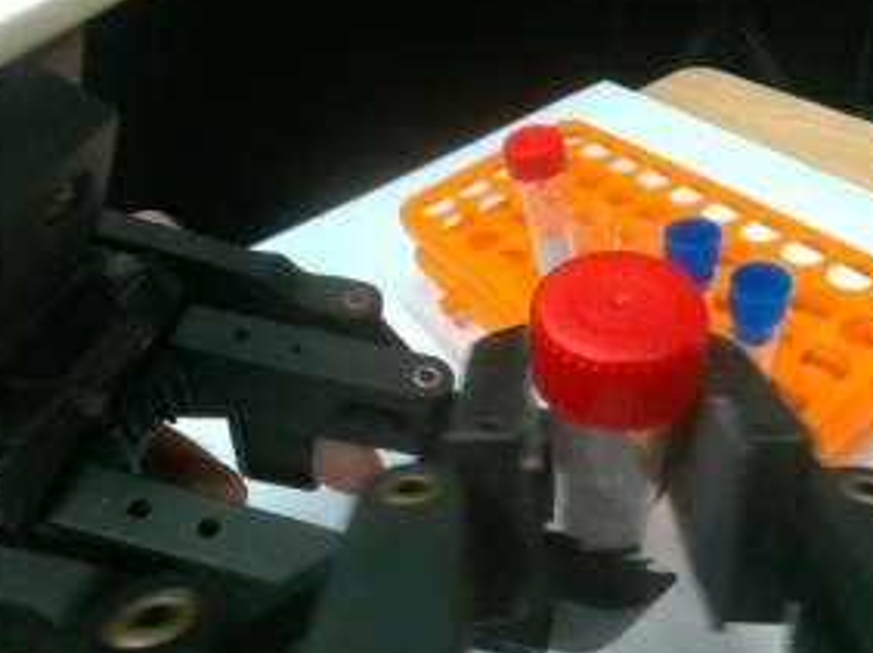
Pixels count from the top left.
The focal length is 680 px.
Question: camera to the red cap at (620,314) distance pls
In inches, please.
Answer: 3.1

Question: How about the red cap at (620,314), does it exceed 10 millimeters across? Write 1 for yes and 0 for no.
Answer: 1

